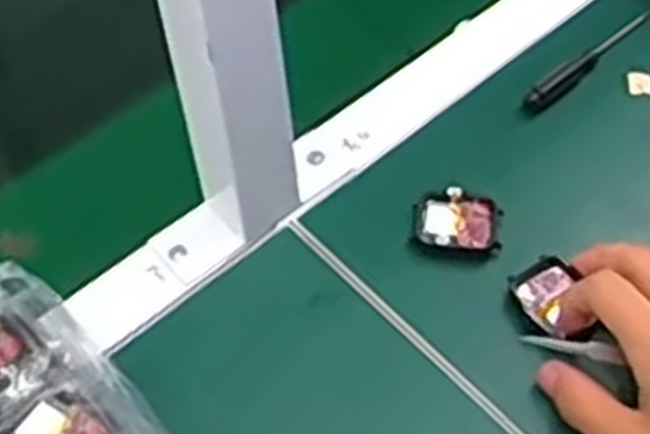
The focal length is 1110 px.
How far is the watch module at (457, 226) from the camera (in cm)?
61.2
